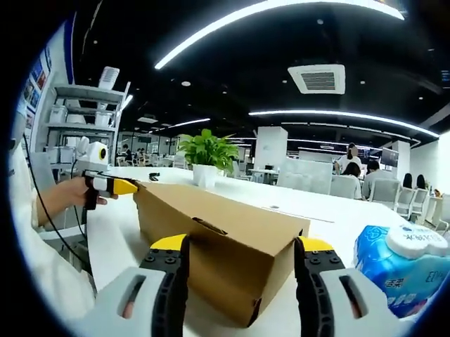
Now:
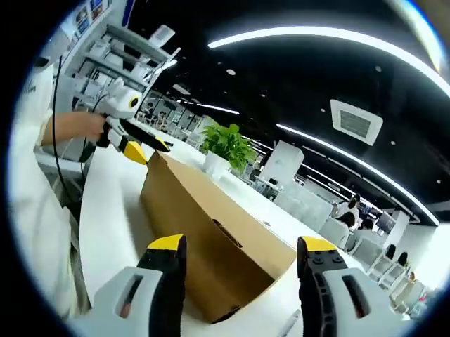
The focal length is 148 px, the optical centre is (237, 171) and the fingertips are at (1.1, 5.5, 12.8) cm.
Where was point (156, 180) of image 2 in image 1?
[147, 209]
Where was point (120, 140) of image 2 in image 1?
[106, 183]
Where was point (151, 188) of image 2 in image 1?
[146, 220]
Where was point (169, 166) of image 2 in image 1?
[151, 192]
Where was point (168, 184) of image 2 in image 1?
[160, 210]
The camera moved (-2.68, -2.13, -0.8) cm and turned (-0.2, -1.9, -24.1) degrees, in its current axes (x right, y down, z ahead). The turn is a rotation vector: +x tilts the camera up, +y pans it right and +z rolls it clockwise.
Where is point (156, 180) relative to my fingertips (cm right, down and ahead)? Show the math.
Match in image 1: (147, 209)
Lens distortion: too large to triangulate
Depth by eye ≈ 23.6 cm
Right of the camera ≈ -14.4 cm
Down from the camera ≈ 1.6 cm
From the fingertips = (right, down, depth) - fingertips = (-14.4, 1.6, 23.6) - (1.1, 5.5, 12.8) = (-15.5, -3.9, 10.8) cm
Is that point where the fingertips would close? no
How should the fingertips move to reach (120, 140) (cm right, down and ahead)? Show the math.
Match in image 1: (106, 183)
Lens distortion: too large to triangulate
Depth by eye ≈ 19.6 cm
Right of the camera ≈ -20.5 cm
Down from the camera ≈ -5.3 cm
From the fingertips = (right, down, depth) - fingertips = (-20.5, -5.3, 19.6) - (1.1, 5.5, 12.8) = (-21.6, -10.8, 6.8) cm
Is that point where the fingertips would close? no
